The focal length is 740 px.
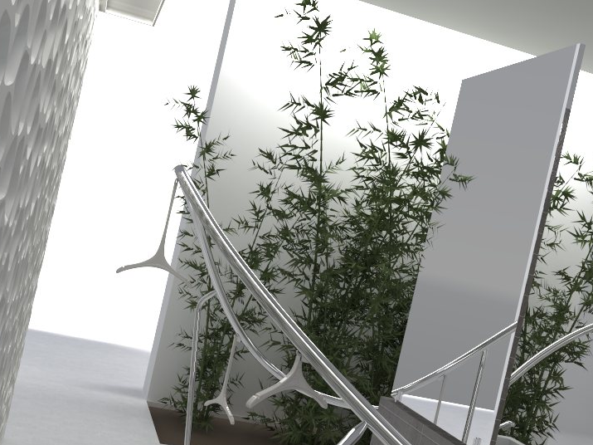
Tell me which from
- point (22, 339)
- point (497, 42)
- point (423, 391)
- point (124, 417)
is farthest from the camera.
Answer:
point (497, 42)

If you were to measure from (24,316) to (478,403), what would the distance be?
2506 millimetres

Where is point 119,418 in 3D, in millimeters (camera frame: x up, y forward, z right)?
(-1689, 6222, -1527)

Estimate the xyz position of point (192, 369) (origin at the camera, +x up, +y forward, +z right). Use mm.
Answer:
(-999, 4968, -707)

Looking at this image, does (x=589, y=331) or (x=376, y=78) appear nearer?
(x=589, y=331)

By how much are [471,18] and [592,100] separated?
2635 millimetres

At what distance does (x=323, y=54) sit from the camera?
7.43 m

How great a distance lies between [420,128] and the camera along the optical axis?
7753 mm

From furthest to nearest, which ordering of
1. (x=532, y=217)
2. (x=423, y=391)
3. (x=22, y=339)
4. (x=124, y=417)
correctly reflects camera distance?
(x=124, y=417)
(x=22, y=339)
(x=423, y=391)
(x=532, y=217)

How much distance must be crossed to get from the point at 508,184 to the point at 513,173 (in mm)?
63

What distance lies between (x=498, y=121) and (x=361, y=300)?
128 inches

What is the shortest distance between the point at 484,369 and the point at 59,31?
253cm

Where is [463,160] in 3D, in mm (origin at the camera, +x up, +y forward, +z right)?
(356, 4329, 962)

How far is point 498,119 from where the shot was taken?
407 cm

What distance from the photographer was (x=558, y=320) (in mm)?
7081

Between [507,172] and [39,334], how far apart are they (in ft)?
22.7

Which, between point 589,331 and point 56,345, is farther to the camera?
point 56,345

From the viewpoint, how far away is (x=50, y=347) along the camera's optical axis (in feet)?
27.6

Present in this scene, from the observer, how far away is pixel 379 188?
7043 millimetres

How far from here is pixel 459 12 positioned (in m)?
6.33

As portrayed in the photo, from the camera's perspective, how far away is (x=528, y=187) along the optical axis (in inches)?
144

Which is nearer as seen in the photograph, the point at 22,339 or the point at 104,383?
the point at 22,339

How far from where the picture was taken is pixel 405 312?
24.2ft
